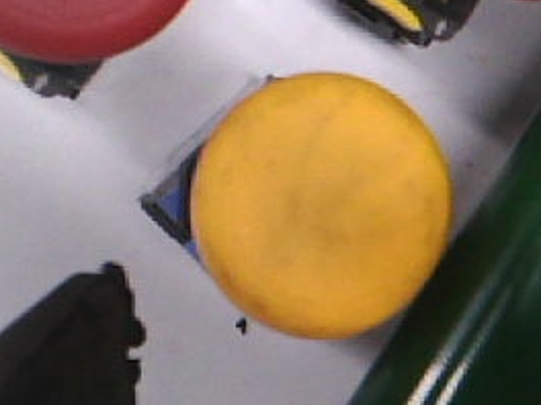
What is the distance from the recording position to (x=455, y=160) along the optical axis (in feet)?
0.743

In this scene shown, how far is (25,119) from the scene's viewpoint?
0.686ft

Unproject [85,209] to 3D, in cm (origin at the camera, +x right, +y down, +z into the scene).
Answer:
(-3.8, 0.1, 21.2)

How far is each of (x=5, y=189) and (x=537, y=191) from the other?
0.108m

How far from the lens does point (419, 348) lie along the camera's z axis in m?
0.159

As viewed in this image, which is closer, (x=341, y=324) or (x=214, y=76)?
(x=341, y=324)

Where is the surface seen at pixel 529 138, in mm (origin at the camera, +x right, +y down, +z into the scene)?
(44, -11, 166)

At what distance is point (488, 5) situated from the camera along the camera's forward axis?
0.226 meters

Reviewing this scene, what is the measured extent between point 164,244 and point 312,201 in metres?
0.078

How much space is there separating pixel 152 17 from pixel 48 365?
0.055 meters

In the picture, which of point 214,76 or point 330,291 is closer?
point 330,291

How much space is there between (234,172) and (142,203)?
64 millimetres

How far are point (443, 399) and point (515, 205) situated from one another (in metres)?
0.033

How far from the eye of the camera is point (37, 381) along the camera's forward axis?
0.100 m

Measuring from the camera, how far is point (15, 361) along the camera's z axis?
0.100 m

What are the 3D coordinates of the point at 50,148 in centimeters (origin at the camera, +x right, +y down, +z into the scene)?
(-4.4, -1.1, 21.0)

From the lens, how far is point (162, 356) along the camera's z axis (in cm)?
21.7

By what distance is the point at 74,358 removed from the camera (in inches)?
4.22

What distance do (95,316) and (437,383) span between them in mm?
64

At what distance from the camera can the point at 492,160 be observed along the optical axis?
0.228 m
